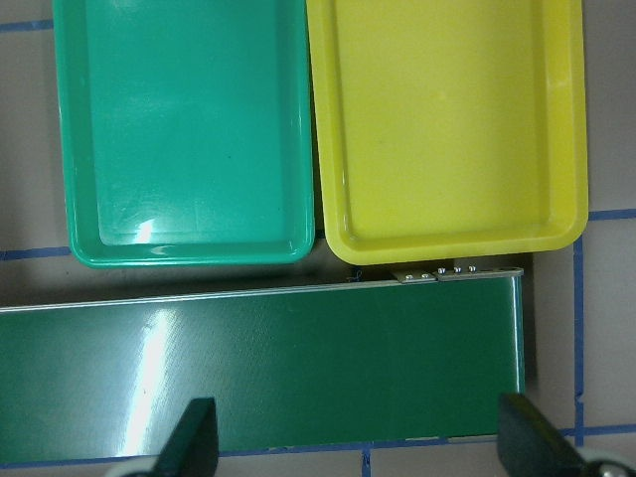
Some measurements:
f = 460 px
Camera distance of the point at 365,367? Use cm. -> about 43.6 cm
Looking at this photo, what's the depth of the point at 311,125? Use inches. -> about 18.7 in
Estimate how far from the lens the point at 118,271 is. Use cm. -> about 50.2 cm
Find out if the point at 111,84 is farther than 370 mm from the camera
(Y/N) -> Y
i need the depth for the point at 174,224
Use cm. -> about 49.4 cm
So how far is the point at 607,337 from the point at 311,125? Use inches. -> about 15.5 in
